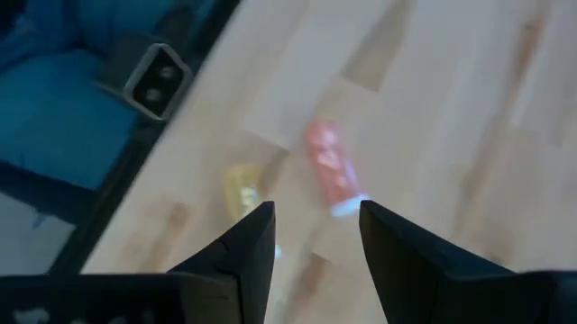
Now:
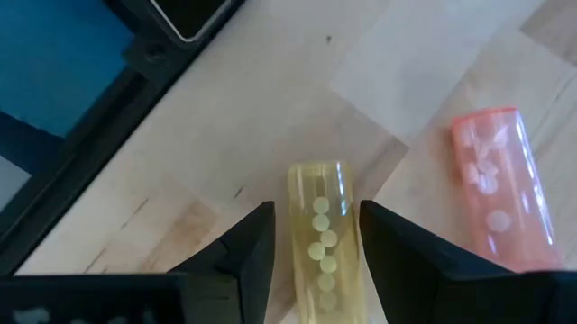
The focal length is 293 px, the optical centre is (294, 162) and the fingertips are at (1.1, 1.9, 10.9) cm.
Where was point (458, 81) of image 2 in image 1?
[312, 110]
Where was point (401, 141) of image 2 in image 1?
[285, 149]
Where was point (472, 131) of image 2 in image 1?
[316, 137]
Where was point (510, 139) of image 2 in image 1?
[336, 138]
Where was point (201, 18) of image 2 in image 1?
[164, 105]
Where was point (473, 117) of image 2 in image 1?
[315, 128]
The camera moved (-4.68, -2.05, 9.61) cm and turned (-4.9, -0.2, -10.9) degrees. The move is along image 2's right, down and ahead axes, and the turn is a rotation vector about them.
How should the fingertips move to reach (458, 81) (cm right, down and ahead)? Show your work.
Match in image 1: (312, 110)
Lens distortion: small
Without the rotation = (312, 110) rotated by (4.9, 0.2, 10.9) degrees = (325, 88)
Disparity in x = 325 - 458 = -133 px
Pixels from centre = 325 - 294 = 31 px
Depth = (focal length * move right - pixels from centre * move ahead) / disparity = (293 * (-4.68) - 31 * 9.61) / (-133) = (-1371.24 - 297.91) / (-133) = -1669.15 / (-133) = 12.6 cm
Right of the camera = (x - centre x) * depth / focal length = (458 - 294) * 12.6 / 293 = 7.1 cm
Down from the camera = (y - centre y) * depth / focal length = (81 - 162) * 12.6 / 293 = -3.5 cm
Offset = (right, down, depth) - fingertips = (7.1, -3.5, 12.6) - (1.1, 1.9, 10.9) = (6.0, -5.4, 1.7) cm
If I closed now, would that point be between the fingertips? no
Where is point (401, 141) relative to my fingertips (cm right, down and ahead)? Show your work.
Match in image 1: (285, 149)
Lens distortion: small
Without the rotation = (285, 149) rotated by (4.9, 0.2, 10.9) degrees = (291, 123)
Disparity in x = 291 - 401 = -110 px
Pixels from centre = 291 - 294 = -3 px
Depth = (focal length * move right - pixels from centre * move ahead) / disparity = (293 * (-4.68) - (-3) * 9.61) / (-110) = (-1371.24 - (-28.83)) / (-110) = -1342.41 / (-110) = 12.2 cm
Right of the camera = (x - centre x) * depth / focal length = (401 - 294) * 12.2 / 293 = 4.5 cm
Down from the camera = (y - centre y) * depth / focal length = (141 - 162) * 12.2 / 293 = -0.9 cm
Offset = (right, down, depth) - fingertips = (4.5, -0.9, 12.2) - (1.1, 1.9, 10.9) = (3.4, -2.8, 1.3) cm
If I closed now, would that point be between the fingertips? no
